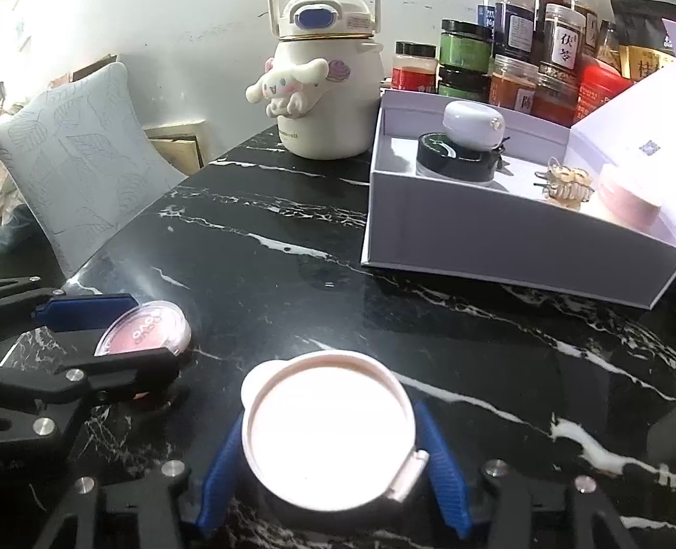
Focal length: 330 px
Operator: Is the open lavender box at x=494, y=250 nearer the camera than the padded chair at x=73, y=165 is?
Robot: yes
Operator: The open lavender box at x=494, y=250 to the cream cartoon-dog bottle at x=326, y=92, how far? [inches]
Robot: 6.9
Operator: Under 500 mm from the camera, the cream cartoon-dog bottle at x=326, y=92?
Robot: yes
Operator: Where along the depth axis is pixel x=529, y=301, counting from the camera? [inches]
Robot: 6.5
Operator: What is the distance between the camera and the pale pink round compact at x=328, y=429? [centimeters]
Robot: 9.8
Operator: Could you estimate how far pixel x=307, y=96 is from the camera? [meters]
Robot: 0.227
